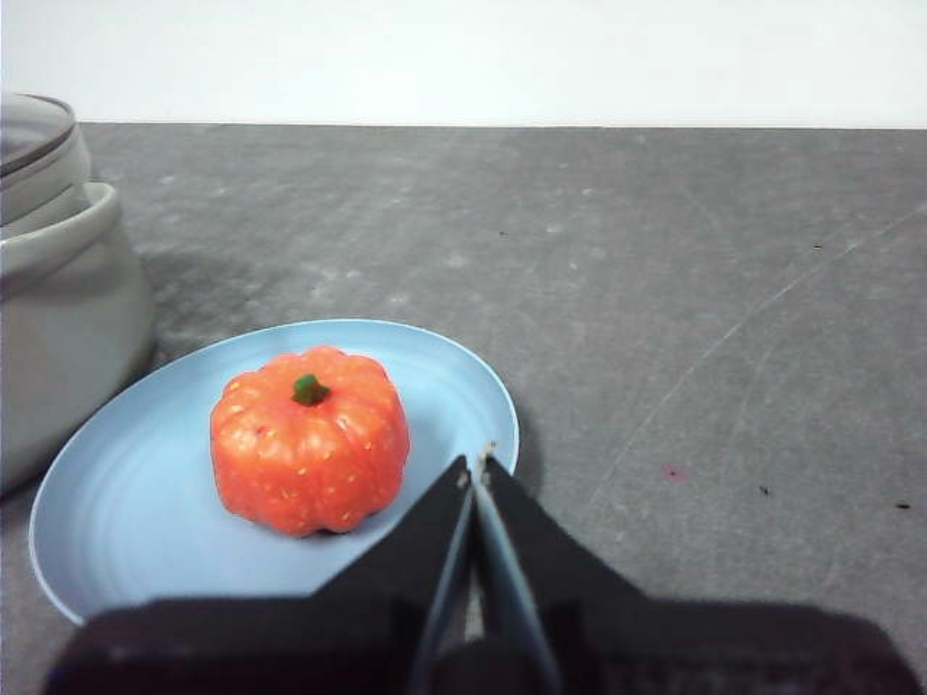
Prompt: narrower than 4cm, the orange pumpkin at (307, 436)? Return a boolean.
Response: false

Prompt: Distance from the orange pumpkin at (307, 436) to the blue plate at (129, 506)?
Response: around 10.6cm

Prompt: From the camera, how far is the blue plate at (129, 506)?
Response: around 28.5cm

